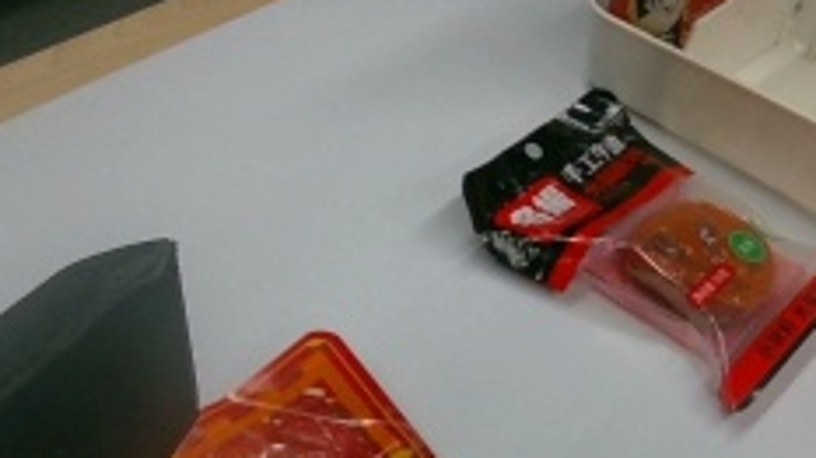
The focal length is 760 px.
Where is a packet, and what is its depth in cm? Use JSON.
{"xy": [590, 208], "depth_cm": 33.8}
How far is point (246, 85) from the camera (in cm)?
40.2
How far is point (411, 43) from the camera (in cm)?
43.7
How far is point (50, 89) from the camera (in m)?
0.411
